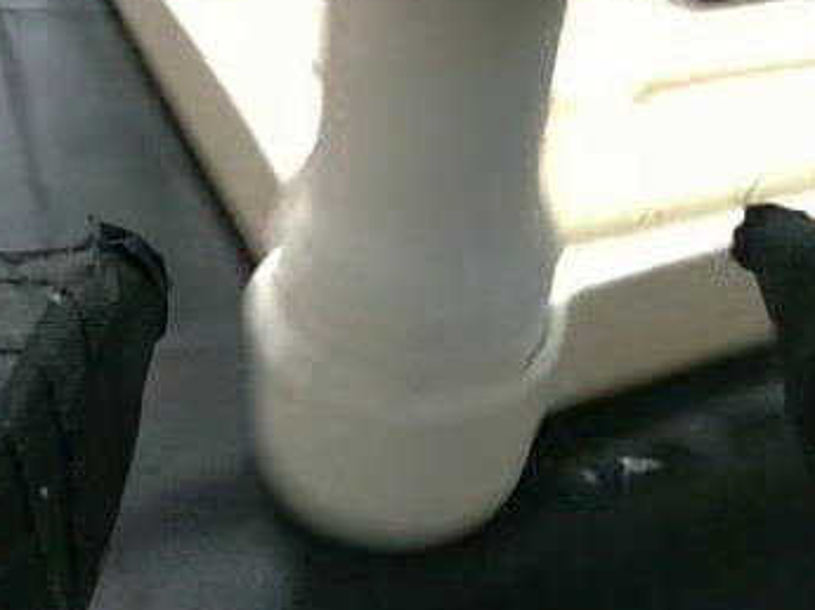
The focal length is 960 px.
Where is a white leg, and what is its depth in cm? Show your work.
Position in the image: (400, 325)
Edges: (278, 231), (559, 245)
Apparent size = sqrt((559 - 278)^2 + (245 - 231)^2) = 281 px
True size ≈ 4.8 cm
Depth = focal length * true size / apparent size = 960 * 4.8 / 281 = 16.4 cm
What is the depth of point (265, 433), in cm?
18.4
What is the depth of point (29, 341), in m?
0.074
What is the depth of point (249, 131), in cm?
23.6
